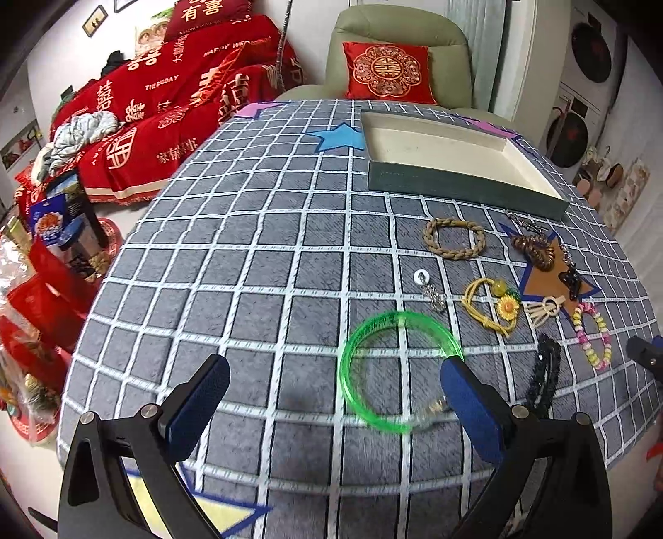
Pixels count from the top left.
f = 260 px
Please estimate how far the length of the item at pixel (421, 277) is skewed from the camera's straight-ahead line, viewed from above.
Roughly 25°.

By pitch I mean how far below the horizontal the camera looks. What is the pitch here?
Roughly 51°.

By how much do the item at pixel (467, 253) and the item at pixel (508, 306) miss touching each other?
Roughly 24 millimetres.

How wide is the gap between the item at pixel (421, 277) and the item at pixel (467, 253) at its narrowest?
Roughly 27 millimetres.

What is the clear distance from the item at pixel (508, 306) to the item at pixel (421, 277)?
Roughly 13 millimetres.

